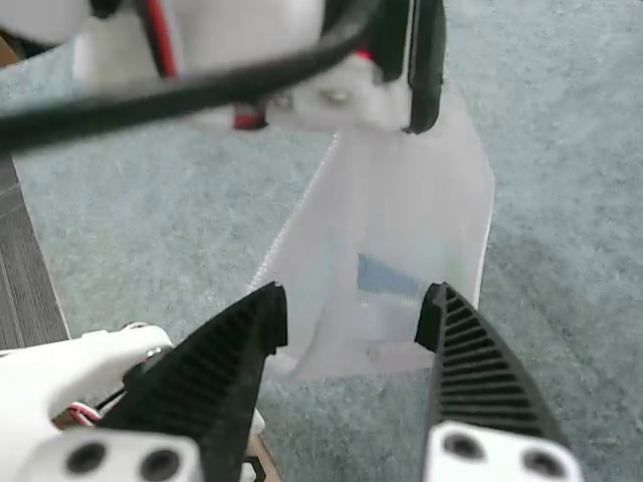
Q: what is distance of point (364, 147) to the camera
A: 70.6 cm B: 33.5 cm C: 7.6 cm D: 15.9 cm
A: D
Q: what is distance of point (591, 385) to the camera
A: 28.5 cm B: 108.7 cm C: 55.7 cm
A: A
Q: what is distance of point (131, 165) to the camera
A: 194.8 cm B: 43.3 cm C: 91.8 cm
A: B
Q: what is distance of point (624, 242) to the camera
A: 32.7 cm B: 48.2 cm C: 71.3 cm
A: A
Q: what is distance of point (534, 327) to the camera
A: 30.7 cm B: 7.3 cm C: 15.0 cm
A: A
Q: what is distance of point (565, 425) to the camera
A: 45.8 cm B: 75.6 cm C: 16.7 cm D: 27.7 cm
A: D
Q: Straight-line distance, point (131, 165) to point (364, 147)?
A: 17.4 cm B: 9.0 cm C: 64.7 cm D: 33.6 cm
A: D
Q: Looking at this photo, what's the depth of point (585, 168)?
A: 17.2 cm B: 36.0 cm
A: B
